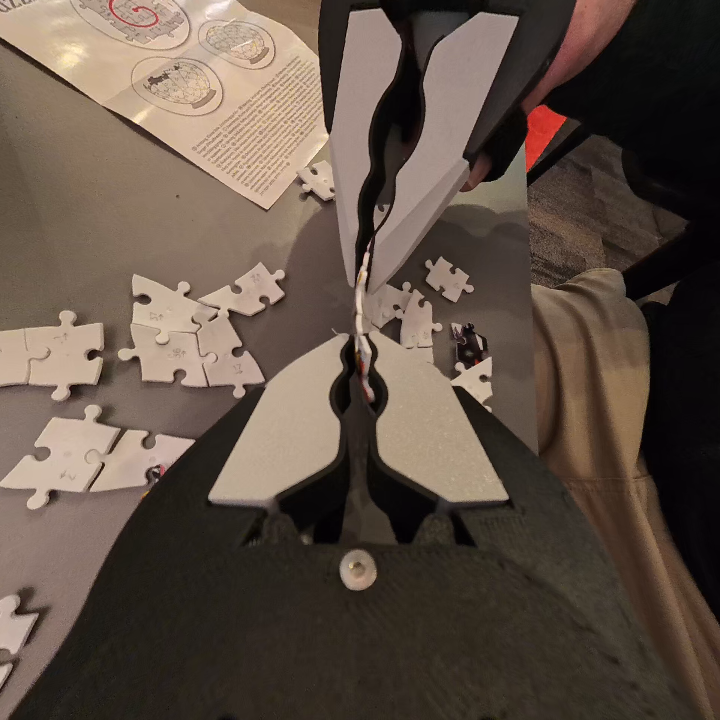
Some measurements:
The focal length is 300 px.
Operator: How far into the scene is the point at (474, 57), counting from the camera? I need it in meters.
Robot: 0.104 meters
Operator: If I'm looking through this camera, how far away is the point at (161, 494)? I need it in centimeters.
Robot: 6.4 centimeters
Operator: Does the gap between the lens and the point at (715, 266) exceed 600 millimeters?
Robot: no
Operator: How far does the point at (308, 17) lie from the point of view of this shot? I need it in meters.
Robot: 0.250 meters
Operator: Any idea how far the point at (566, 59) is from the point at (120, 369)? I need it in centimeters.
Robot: 24.0 centimeters
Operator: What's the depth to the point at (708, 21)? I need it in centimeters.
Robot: 15.5 centimeters
